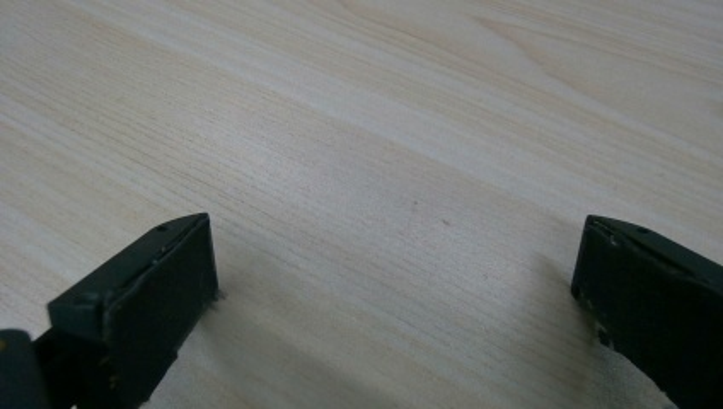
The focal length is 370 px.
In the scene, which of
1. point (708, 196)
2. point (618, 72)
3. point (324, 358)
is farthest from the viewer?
point (618, 72)

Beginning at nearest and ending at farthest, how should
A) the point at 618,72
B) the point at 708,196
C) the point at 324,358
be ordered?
the point at 324,358 < the point at 708,196 < the point at 618,72

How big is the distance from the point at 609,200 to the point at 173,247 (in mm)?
119

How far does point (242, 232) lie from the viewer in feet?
0.348

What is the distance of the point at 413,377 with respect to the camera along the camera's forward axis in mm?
90

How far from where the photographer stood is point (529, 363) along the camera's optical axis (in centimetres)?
9.1

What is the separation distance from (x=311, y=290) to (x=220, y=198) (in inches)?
1.56

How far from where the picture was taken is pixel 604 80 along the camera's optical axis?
0.133 m

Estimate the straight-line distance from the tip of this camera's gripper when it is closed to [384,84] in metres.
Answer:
0.053

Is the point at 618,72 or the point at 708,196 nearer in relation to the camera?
the point at 708,196

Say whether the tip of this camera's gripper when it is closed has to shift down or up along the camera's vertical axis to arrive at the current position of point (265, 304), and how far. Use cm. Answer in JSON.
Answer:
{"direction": "down", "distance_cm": 2.0}

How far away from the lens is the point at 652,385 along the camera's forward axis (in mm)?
89

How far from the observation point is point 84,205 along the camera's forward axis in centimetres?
11.0

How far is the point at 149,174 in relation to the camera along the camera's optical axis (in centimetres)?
11.4

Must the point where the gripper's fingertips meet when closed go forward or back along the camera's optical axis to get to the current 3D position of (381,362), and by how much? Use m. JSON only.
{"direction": "back", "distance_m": 0.021}

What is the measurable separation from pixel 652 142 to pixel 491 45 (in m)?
0.064

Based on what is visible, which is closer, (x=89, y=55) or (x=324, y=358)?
(x=324, y=358)

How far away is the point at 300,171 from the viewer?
11.5 centimetres

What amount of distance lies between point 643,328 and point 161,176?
0.127 m

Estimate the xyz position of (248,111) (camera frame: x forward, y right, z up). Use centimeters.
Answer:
(12.6, -3.8, 3.1)

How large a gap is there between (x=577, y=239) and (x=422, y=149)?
2.07 inches

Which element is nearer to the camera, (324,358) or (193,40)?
(324,358)

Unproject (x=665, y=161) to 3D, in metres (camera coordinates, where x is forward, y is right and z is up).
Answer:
(0.118, 0.098, 0.014)

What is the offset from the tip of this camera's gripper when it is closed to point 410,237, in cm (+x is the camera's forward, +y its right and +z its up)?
(-0.7, 0.5, -0.3)

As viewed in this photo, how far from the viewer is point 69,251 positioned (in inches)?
4.07

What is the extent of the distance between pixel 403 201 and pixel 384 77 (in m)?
0.050

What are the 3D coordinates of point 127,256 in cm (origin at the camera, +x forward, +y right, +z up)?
(6.4, -4.0, -0.9)
